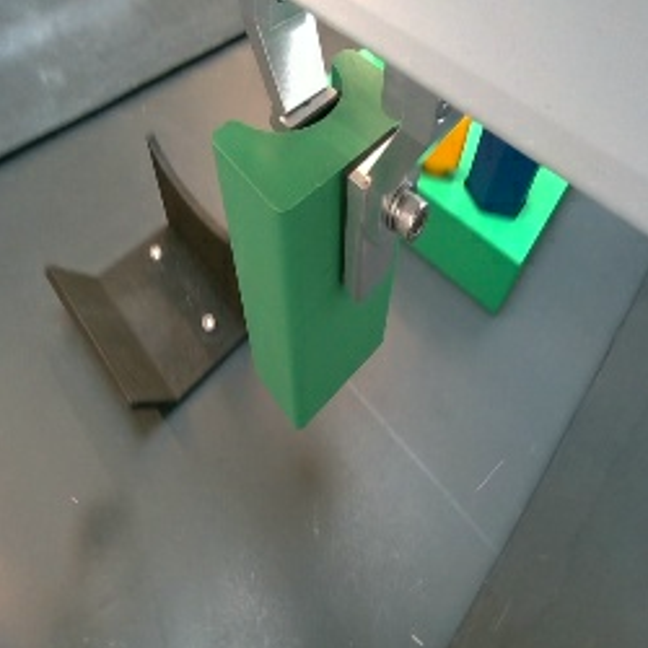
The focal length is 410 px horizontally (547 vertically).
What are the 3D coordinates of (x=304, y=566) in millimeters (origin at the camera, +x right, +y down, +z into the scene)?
(-12, 113, 250)

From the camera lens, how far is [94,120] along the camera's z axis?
0.438 metres

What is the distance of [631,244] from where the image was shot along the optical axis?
0.393 metres

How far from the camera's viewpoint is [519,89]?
0.209 ft

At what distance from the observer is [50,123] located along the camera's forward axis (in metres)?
0.414

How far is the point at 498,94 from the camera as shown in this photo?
2.62 inches

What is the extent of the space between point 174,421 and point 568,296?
1.116 feet

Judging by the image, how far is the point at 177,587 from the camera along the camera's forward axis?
24.1cm

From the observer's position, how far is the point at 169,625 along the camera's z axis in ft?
0.760

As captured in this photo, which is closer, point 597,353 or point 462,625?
point 462,625

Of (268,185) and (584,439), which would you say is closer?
(268,185)

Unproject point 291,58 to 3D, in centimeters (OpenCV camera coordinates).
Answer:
(-1.0, -6.5, 13.1)

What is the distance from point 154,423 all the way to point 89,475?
4.7 cm

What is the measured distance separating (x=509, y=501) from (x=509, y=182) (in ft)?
0.574

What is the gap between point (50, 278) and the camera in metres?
0.294

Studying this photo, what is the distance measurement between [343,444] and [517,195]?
195mm

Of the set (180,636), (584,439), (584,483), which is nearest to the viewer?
(180,636)

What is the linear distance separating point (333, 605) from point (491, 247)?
226mm

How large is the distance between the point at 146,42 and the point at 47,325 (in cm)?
28.5

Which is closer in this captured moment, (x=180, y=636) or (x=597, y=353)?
(x=180, y=636)

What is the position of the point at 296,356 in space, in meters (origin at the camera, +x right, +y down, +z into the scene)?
(-0.011, 0.010, 0.160)

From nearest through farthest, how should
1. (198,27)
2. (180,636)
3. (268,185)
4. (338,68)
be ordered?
(268,185) → (338,68) → (180,636) → (198,27)

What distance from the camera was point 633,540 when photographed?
0.706 feet
